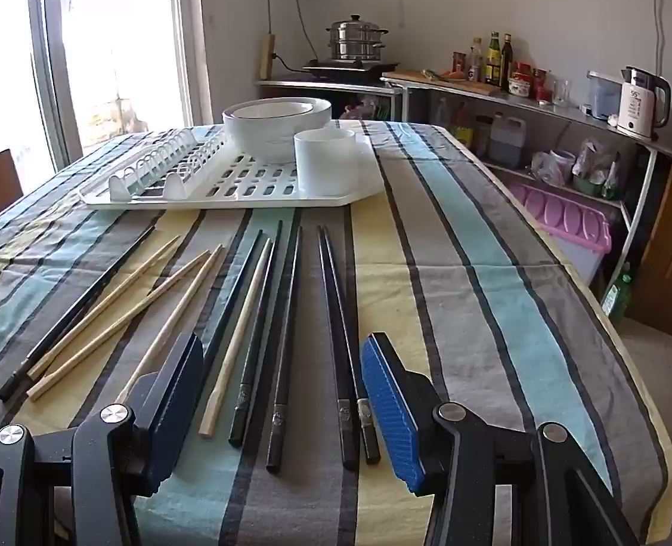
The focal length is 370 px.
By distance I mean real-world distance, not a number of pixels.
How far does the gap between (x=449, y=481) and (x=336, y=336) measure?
0.18 m

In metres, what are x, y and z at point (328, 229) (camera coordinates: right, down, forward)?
(-0.007, -0.042, 0.357)

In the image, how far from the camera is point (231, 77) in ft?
4.78

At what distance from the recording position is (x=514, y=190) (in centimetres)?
142.6

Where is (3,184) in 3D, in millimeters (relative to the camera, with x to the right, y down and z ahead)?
(-1088, -281, 816)

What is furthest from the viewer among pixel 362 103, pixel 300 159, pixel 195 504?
pixel 362 103

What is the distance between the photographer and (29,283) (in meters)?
0.26

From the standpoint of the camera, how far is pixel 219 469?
0.16m

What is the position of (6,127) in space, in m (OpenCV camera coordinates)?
(-1.163, -0.515, 0.837)

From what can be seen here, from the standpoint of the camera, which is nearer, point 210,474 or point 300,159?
point 210,474

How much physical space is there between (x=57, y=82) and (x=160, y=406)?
1433 mm

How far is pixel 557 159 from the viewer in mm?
1327

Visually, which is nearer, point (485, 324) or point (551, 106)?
point (485, 324)

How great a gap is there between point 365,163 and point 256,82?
1.42 meters

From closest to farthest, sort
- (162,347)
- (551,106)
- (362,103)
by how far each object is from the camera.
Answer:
(162,347)
(551,106)
(362,103)

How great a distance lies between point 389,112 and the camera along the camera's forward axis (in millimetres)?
1409

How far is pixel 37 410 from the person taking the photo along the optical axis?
0.16m

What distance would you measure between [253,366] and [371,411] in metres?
0.08

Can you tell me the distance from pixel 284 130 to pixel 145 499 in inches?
16.53

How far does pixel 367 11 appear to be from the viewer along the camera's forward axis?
156.0 cm

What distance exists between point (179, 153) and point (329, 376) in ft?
1.56

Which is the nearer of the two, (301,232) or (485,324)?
(485,324)

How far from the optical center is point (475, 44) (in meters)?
1.37
